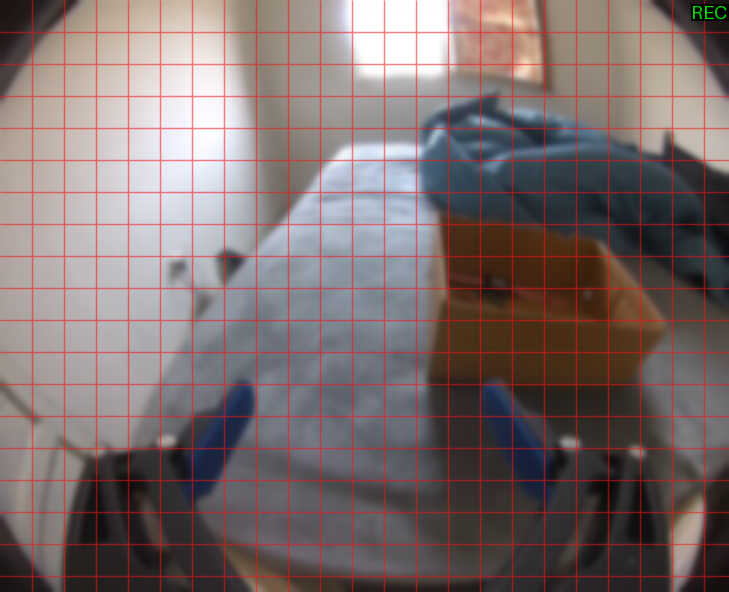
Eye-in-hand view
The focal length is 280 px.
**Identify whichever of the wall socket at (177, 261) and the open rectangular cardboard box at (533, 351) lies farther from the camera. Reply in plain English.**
In this photo, of the wall socket at (177, 261) and the open rectangular cardboard box at (533, 351), the more distant one is the wall socket.

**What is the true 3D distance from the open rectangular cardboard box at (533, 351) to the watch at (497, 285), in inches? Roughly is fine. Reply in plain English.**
Between the open rectangular cardboard box at (533, 351) and the watch at (497, 285), the distance is 7 inches.

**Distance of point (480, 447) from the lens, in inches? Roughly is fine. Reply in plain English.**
In camera coordinates, point (480, 447) has a depth of 9 inches.

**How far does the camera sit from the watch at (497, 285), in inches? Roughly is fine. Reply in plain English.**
The watch at (497, 285) is at a depth of 16 inches.

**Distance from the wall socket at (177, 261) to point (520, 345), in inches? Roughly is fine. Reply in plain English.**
Going straight from point (520, 345) to the wall socket at (177, 261) covers 50 inches.

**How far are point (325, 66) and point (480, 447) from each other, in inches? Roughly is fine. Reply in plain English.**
Taking depth into account, point (325, 66) and point (480, 447) are 84 inches apart.

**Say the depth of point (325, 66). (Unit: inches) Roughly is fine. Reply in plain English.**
From where the picture was taken, point (325, 66) is about 54 inches away.

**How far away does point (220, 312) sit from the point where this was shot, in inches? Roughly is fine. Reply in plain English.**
The range from the camera to point (220, 312) is 16 inches.

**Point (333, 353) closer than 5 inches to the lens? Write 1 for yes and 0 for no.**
0

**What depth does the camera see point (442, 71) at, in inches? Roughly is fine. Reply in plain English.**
Point (442, 71) appears at a camera distance of 52 inches.

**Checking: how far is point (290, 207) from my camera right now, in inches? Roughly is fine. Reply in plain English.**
The estimated depth of point (290, 207) from the camera is 85 inches.

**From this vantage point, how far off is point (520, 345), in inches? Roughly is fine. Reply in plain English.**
Point (520, 345) appears at a camera distance of 9 inches.

